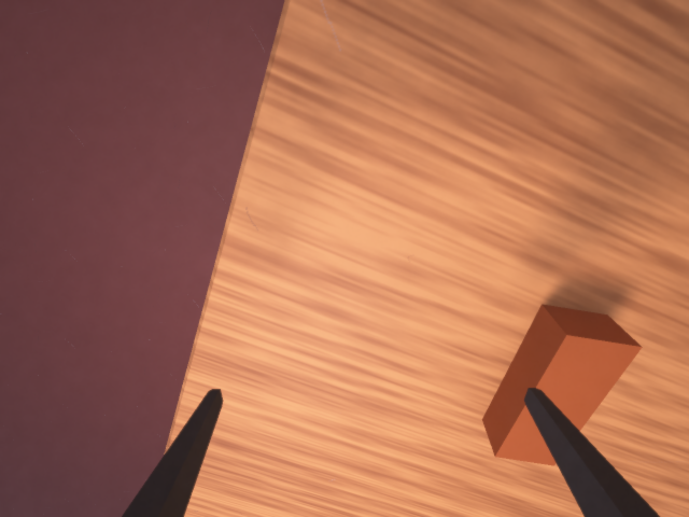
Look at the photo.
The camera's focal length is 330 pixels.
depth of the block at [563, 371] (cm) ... 12.4
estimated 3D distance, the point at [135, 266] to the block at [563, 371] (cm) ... 110.5
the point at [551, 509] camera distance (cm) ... 19.9
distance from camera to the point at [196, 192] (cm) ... 85.9
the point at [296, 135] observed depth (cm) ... 11.0
